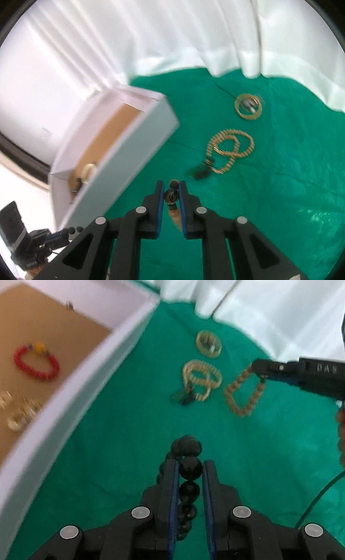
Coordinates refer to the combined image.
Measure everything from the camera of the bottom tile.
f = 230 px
> How far back from the lens is the green cloth at (121, 443) in metres? Just the number.
0.305
> Where along the depth axis is the spot at pixel (52, 365), counting from the camera in metres? Just the number.
0.308
> What's the depth to the spot at pixel (9, 348) in metres? Just the number.
0.283
> what is distance of the spot at pixel (189, 358) to the camera
(Unit: metres) Just the number.
0.480
